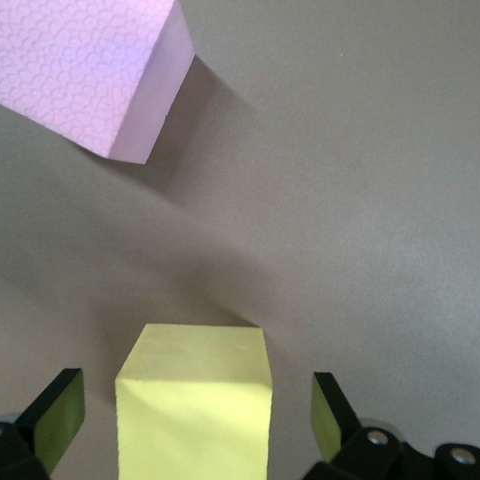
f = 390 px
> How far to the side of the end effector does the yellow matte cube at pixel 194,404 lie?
From here, 0.1 centimetres to the left.
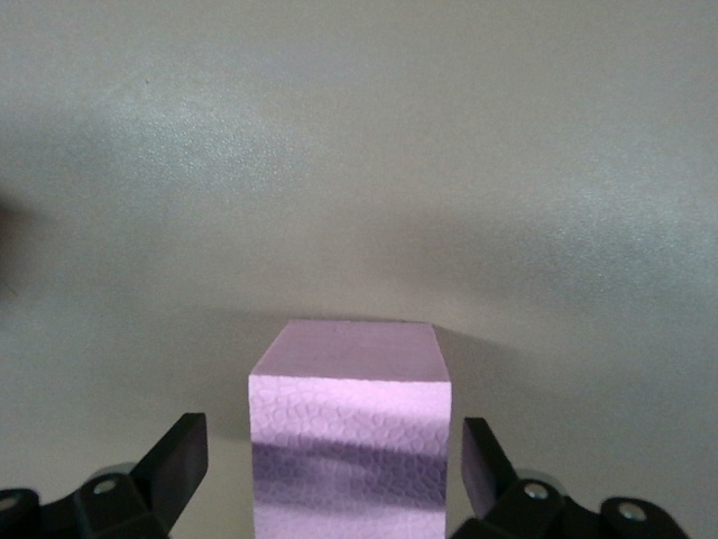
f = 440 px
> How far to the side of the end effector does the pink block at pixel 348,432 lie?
From here, 0.6 centimetres to the right.
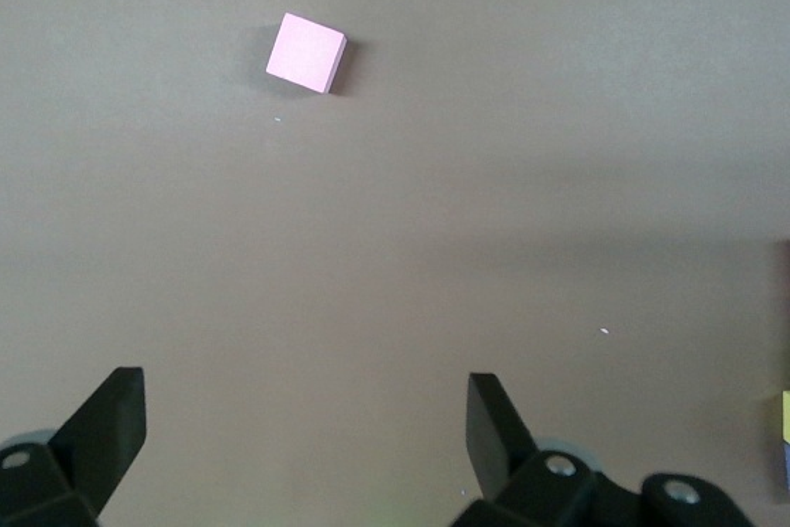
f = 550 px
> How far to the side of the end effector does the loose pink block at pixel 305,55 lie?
From here, 2.5 centimetres to the left.
